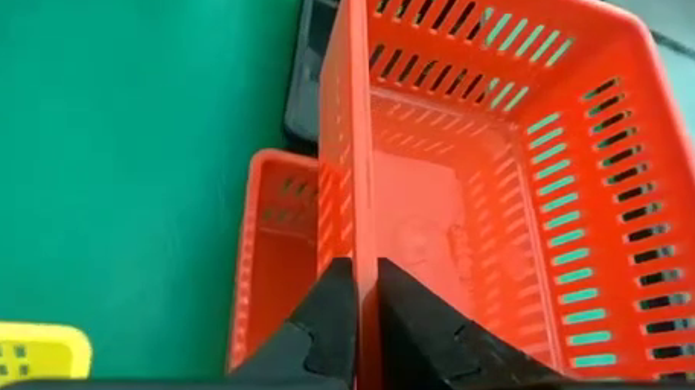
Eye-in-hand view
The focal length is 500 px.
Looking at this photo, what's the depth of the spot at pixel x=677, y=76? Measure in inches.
about 88.8 inches
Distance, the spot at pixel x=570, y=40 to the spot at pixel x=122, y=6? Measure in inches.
about 8.4 inches
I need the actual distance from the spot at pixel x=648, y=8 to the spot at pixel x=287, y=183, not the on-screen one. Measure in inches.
about 107.0 inches
